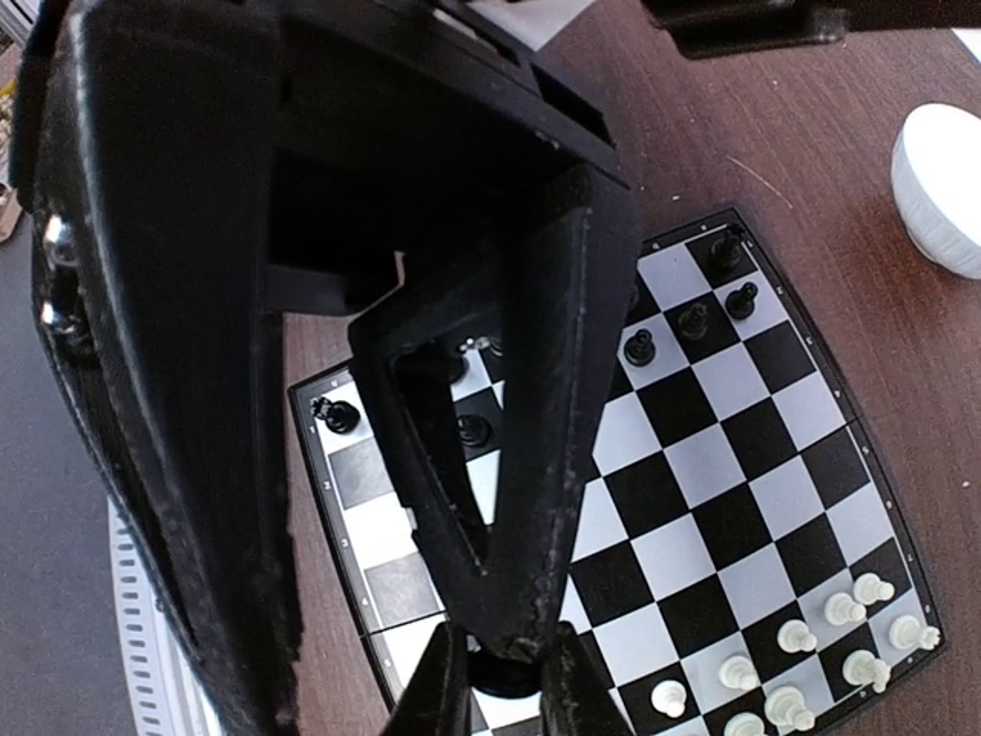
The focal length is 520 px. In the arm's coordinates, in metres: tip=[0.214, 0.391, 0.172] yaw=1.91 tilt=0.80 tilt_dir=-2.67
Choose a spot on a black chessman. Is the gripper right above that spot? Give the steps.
Black chessman: pixel (506, 672)
Where the gripper would land: (506, 642)
Gap right in the picture ≈ 0.002 m
Gap up in the picture ≈ -0.004 m
Picture right, in the arm's axes = (cos(yaw), sin(yaw)) = (cos(1.91), sin(1.91)) = (-0.333, 0.943)
Picture up, in the arm's axes = (-sin(yaw), cos(yaw)) = (-0.943, -0.333)
Move = gap right × picture right + gap up × picture up = 0.002 × (-0.333, 0.943) + (-0.004) × (-0.943, -0.333) = (0.003, 0.003) m
New position = tip + move = (0.214, 0.391) + (0.003, 0.003) = (0.217, 0.394) m
Distance to move = √(0.003² + 0.003²) = 0.004 m
Lined up (within 0.02 m)? 0.004 < 0.02, so yes
